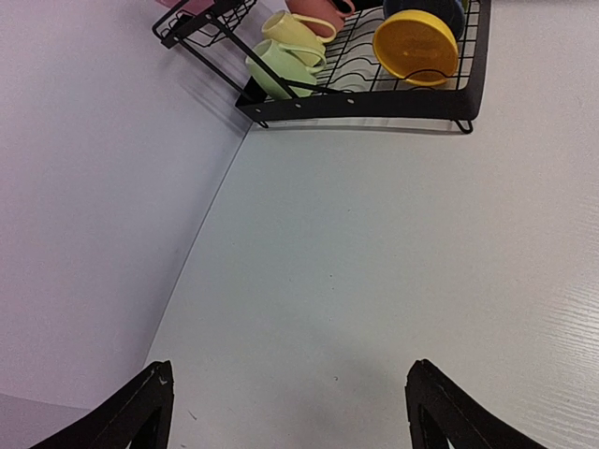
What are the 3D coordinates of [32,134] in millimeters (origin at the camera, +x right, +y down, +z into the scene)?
(-398, -130, 370)

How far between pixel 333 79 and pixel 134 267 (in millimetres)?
481

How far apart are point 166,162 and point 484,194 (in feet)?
1.653

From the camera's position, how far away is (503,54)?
32.6 cm

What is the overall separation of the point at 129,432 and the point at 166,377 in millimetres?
28

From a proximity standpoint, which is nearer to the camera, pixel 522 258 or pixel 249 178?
pixel 522 258

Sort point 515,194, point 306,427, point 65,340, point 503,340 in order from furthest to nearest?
point 65,340, point 306,427, point 515,194, point 503,340

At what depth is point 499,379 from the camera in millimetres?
218

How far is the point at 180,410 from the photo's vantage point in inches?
17.16

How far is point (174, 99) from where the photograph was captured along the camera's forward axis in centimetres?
53.2

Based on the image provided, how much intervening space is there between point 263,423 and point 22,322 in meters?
0.432

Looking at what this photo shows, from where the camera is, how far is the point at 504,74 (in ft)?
1.039

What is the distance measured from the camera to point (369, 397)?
285mm

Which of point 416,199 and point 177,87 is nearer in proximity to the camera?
point 416,199

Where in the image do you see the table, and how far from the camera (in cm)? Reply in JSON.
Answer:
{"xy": [374, 263], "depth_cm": 34.4}

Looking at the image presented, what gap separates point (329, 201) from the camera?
0.418 metres

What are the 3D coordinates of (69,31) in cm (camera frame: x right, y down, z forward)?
(-35.5, -30.0, 36.8)

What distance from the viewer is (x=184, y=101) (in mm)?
546
